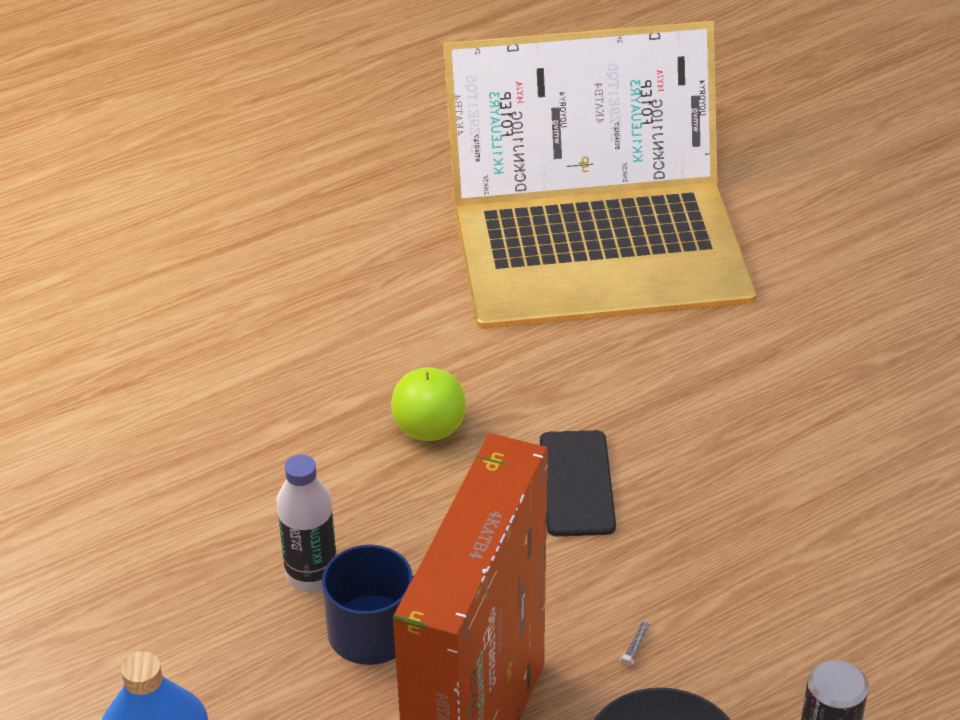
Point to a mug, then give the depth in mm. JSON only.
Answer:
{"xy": [364, 590], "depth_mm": 1937}

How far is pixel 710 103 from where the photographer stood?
93.97 inches

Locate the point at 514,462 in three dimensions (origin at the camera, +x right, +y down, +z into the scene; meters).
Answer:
(0.030, 0.088, 1.663)

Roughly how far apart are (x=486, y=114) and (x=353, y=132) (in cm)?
24.2

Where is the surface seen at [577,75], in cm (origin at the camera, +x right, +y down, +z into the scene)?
(11.9, -34.6, 235.7)

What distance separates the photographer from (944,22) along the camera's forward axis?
8.866ft

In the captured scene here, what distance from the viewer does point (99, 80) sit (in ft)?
8.607

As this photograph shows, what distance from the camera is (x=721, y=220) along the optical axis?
2.365 m

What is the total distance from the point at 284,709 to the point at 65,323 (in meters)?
0.633

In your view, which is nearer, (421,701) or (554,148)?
(421,701)

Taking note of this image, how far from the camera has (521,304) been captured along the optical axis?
7.398 feet

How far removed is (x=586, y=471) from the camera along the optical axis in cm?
206.1

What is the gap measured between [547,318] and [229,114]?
589mm

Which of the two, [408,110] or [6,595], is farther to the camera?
[408,110]

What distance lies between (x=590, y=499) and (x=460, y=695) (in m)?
0.484

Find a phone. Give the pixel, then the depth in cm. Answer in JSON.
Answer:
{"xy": [578, 484], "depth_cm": 204.7}

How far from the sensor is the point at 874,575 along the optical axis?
1960 mm

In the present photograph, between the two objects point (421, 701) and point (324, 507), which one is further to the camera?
point (324, 507)

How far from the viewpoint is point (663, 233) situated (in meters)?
2.348
